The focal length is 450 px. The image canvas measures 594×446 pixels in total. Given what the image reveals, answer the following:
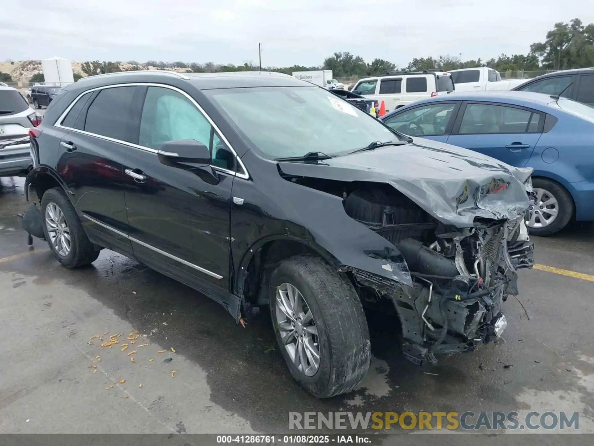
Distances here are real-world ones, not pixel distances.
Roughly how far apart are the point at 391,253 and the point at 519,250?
1.34m

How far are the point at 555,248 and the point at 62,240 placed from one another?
541 centimetres

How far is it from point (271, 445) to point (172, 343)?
1292mm

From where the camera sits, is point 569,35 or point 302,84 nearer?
point 302,84

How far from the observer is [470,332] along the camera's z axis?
8.11 ft

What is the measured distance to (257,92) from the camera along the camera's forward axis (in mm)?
3518

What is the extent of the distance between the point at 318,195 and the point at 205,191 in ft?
2.92

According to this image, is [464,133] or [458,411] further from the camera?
[464,133]

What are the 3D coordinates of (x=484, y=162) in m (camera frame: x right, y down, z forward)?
(1.38, -0.44, 3.29)

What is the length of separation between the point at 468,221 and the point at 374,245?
52 centimetres

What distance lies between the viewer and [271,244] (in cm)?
293

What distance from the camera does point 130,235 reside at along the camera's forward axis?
384cm

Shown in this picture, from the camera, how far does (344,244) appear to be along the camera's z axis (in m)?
2.46

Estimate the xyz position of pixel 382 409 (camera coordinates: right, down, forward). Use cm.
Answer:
(51, 112, 269)

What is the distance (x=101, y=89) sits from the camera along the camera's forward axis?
415 cm

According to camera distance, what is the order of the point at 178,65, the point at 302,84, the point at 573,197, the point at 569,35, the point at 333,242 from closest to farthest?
the point at 333,242 → the point at 302,84 → the point at 573,197 → the point at 178,65 → the point at 569,35

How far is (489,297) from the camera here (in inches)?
98.2

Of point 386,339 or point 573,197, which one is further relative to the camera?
point 573,197

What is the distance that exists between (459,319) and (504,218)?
70 centimetres

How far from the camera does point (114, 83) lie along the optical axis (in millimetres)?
4008

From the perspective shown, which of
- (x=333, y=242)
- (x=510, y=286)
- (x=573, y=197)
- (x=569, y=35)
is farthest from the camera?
(x=569, y=35)

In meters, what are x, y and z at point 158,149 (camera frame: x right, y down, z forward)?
(-1.06, -0.56, 3.44)

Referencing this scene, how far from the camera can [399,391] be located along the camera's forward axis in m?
2.84
